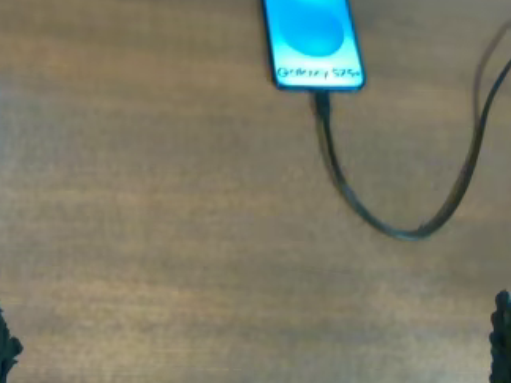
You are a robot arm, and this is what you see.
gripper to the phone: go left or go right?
right
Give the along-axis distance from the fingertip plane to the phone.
0.358 m
